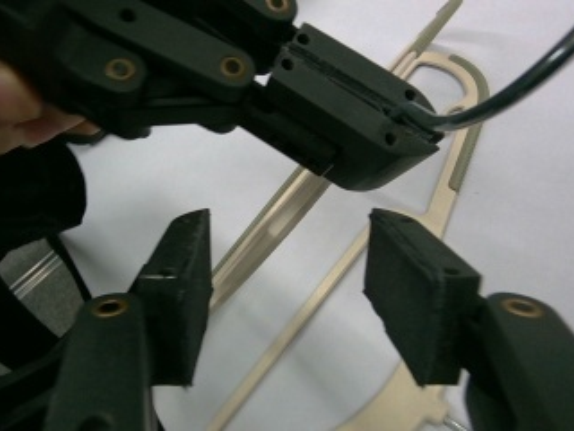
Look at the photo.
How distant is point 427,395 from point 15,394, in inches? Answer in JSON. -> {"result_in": 5.8}
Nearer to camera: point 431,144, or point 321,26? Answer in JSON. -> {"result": "point 431,144"}
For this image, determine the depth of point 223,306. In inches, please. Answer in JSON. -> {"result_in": 8.4}
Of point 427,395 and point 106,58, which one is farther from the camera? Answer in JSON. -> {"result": "point 427,395"}
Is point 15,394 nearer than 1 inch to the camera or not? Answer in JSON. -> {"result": false}
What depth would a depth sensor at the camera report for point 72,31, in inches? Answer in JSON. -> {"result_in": 3.0}
